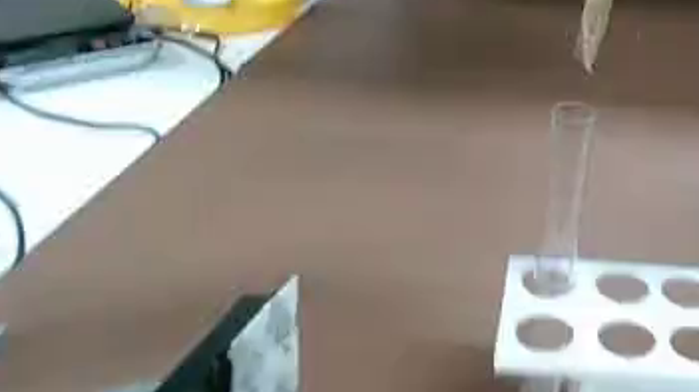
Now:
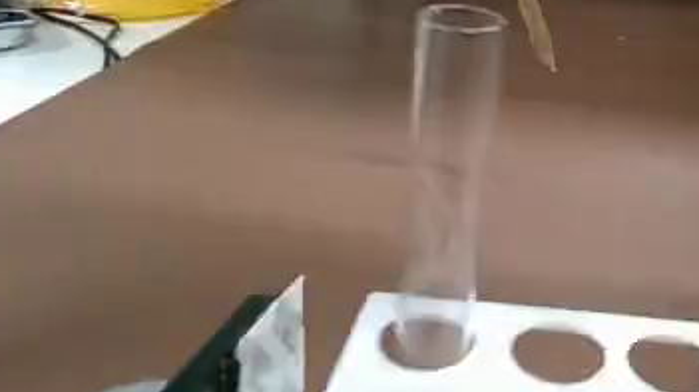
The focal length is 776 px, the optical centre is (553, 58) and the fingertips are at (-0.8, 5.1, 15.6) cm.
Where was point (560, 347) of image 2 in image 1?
[621, 283]
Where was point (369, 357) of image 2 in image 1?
[518, 290]
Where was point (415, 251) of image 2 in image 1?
[545, 232]
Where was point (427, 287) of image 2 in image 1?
[552, 251]
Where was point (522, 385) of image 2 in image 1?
[605, 303]
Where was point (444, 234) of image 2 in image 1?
[561, 222]
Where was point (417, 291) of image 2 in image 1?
[546, 253]
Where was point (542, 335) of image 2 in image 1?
[611, 277]
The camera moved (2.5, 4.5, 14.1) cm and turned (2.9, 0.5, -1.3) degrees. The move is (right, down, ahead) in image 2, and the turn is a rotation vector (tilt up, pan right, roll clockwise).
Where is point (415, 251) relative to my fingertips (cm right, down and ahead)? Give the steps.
Same point in image 1: (545, 232)
Lens distortion: small
Corrected for the turn = (545, 232) rotated by (-2.9, -0.5, 1.3) degrees = (534, 273)
Disparity in x = 534 − 415 = 119 px
Pixels from centre = 534 − 553 = -19 px
Depth = (focal length × move right − pixels from centre × move ahead) / disparity = (776 × 2.5 − (-19) × 14.1) / 119 = (1940 − (-267.9)) / 119 = 2207.9 / 119 = 18.6 cm
Right of the camera = (x − centre x) × depth / focal length = (415 − 553) × 18.6 / 776 = -3.3 cm
Down from the camera = (y − centre y) × depth / focal length = (251 − 58) × 18.6 / 776 = 4.6 cm
From the fingertips = (right, down, depth) − fingertips = (-3.3, 4.6, 18.6) − (-0.8, 5.1, 15.6) = (-2.5, -0.5, 3.0) cm
Between the fingers? no
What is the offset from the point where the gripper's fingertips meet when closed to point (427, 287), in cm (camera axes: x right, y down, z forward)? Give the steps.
Same point in image 1: (552, 251)
Lens distortion: small
Corrected for the turn = (552, 251) rotated by (-2.9, -0.5, 1.3) degrees = (540, 293)
Disparity in x = 540 − 427 = 113 px
Pixels from centre = 540 − 553 = -13 px
Depth = (focal length × move right − pixels from centre × move ahead) / disparity = (776 × 2.5 − (-13) × 14.1) / 113 = (1940 − (-183.3)) / 113 = 2123.3 / 113 = 18.8 cm
Right of the camera = (x − centre x) × depth / focal length = (427 − 553) × 18.8 / 776 = -3.1 cm
Down from the camera = (y − centre y) × depth / focal length = (287 − 58) × 18.8 / 776 = 5.5 cm
From the fingertips = (right, down, depth) − fingertips = (-3.1, 5.5, 18.8) − (-0.8, 5.1, 15.6) = (-2.3, 0.4, 3.2) cm
Between the fingers? no
